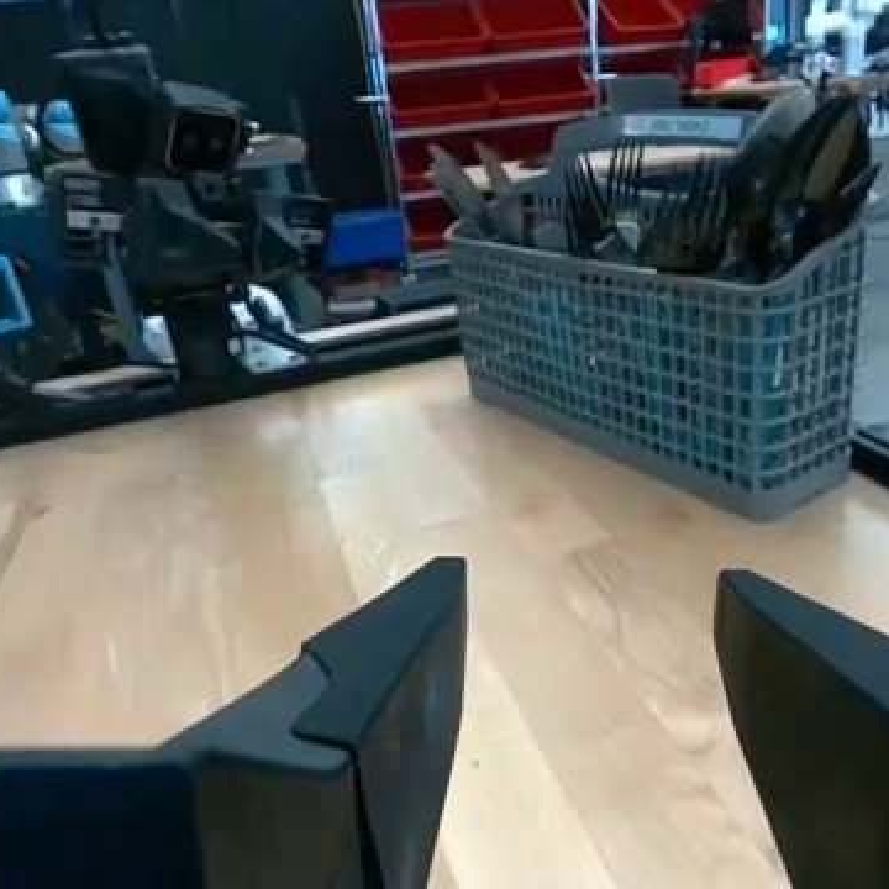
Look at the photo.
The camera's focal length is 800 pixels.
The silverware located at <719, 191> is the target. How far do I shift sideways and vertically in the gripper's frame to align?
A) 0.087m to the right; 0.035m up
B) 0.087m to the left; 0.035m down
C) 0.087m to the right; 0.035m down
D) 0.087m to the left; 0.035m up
A)
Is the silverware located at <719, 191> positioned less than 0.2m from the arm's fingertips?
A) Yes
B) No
B)
